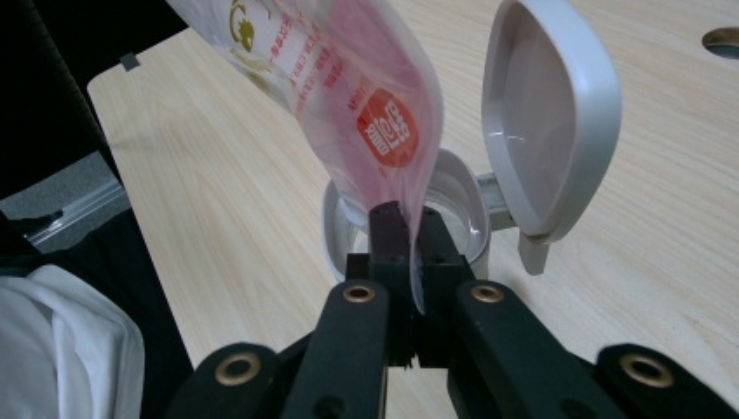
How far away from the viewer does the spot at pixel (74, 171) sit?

Approximately 1.413 m.

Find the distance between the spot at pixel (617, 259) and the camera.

Approximately 0.246 m.

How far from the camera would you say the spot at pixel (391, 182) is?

Approximately 0.119 m.

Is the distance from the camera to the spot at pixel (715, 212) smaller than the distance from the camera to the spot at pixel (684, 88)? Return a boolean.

True

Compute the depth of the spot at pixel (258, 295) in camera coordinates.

Approximately 0.281 m.

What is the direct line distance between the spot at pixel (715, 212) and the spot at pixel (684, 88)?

Approximately 0.127 m.

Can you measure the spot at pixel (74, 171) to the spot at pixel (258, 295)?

Approximately 1.543 m.

